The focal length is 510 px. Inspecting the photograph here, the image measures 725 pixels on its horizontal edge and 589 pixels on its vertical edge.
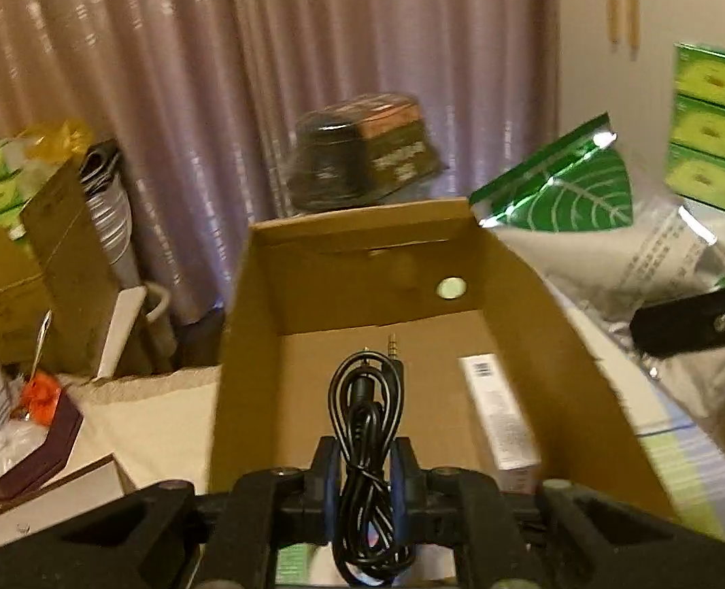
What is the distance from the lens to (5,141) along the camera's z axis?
38.42 inches

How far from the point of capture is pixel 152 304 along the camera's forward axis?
1.476 m

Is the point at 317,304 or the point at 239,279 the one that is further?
the point at 317,304

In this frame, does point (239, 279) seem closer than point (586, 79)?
Yes

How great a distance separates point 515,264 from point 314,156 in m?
0.259

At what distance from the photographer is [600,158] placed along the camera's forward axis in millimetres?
196

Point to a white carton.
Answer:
[498, 416]

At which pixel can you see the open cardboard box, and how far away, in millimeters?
[556,328], 307 millimeters

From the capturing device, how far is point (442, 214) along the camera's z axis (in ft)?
1.437

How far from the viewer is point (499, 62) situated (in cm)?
138.4

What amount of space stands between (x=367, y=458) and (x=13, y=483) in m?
0.816

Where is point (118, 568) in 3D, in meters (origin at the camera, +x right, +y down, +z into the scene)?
(-0.035, 0.039, 0.059)

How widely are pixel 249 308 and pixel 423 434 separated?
16.9 cm

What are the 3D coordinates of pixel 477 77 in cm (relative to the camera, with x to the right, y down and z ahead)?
(34.4, -66.3, 141.9)

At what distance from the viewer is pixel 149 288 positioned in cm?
148.3

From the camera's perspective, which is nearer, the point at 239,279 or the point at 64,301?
the point at 239,279

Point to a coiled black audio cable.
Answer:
(369, 430)

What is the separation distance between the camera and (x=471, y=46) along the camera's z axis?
4.462ft

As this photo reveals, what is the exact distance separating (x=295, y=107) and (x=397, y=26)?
385 mm

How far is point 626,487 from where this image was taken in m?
0.219
